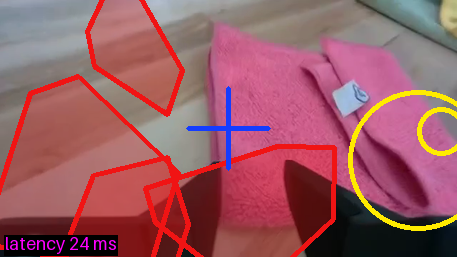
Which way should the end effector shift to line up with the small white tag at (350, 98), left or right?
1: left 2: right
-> 2: right
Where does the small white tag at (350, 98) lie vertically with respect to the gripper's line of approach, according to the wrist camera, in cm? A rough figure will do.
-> up: 2 centimeters
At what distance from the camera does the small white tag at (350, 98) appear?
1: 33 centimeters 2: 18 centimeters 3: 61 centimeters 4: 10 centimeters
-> 2: 18 centimeters
